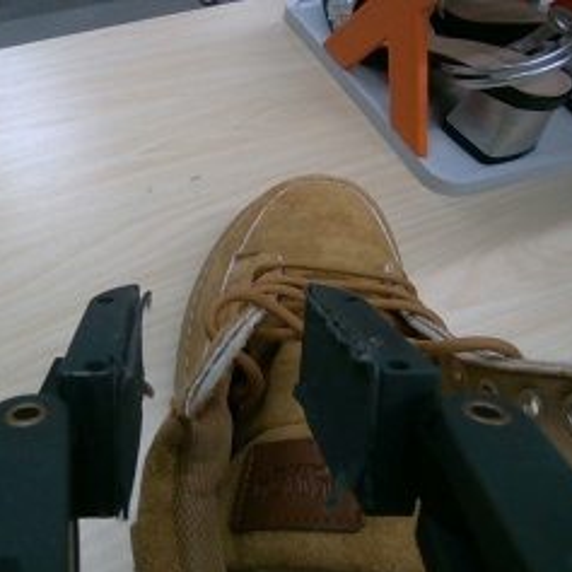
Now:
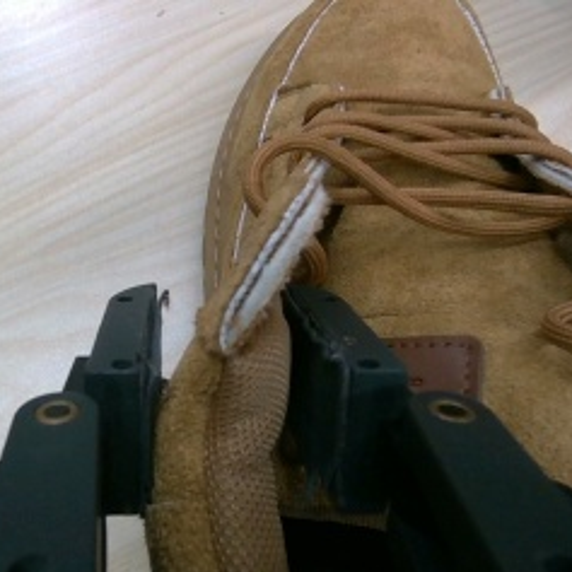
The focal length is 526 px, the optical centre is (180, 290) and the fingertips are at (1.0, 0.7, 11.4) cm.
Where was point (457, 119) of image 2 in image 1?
[360, 284]
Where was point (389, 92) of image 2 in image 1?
[313, 263]
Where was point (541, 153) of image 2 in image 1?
[414, 310]
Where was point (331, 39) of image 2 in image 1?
[275, 222]
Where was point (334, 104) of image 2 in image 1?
[273, 269]
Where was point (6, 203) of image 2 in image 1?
[12, 331]
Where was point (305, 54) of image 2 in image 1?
[256, 231]
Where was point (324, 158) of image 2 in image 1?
[262, 307]
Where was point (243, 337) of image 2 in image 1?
[199, 408]
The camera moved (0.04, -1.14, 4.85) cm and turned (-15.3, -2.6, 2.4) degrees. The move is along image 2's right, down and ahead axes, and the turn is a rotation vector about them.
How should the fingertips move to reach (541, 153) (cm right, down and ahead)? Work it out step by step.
Match in image 1: (414, 310)
Lens distortion: small
With the camera's turn undone = (414, 310) rotated by (15.3, 2.6, -2.4) degrees = (448, 155)
Shift in x = 448 - 541 = -93 px
Pixels from centre = 448 - 180 = 268 px
Depth = (focal length * move right - pixels from centre * move ahead) / shift = (526 * 0.04 - 268 * 4.85) / (-93) = (21.04 - 1299.8) / (-93) = -1278.76 / (-93) = 13.8 cm
Right of the camera = (x - centre x) * depth / focal length = (541 - 180) * 13.8 / 526 = 9.5 cm
Down from the camera = (y - centre y) * depth / focal length = (153 - 290) * 13.8 / 526 = -3.6 cm
From the fingertips = (right, down, depth) - fingertips = (9.5, -3.6, 13.8) - (1.0, 0.7, 11.4) = (8.5, -4.3, 2.4) cm
Between the fingers? no
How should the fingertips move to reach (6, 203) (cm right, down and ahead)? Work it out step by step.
Match in image 1: (12, 331)
Lens distortion: small
With the camera's turn undone = (12, 331) rotated by (15.3, 2.6, -2.4) degrees = (35, 196)
Shift in x = 35 - 6 = 29 px
Pixels from centre = 35 - 180 = -145 px
Depth = (focal length * move right - pixels from centre * move ahead) / shift = (526 * 0.04 - (-145) * 4.85) / 29 = (21.04 - (-703.25)) / 29 = 724.29 / 29 = 25.0 cm
Right of the camera = (x - centre x) * depth / focal length = (6 - 180) * 25.0 / 526 = -8.3 cm
Down from the camera = (y - centre y) * depth / focal length = (203 - 290) * 25.0 / 526 = -4.1 cm
From the fingertips = (right, down, depth) - fingertips = (-8.3, -4.1, 25.0) - (1.0, 0.7, 11.4) = (-9.3, -4.8, 13.6) cm
Between the fingers? no
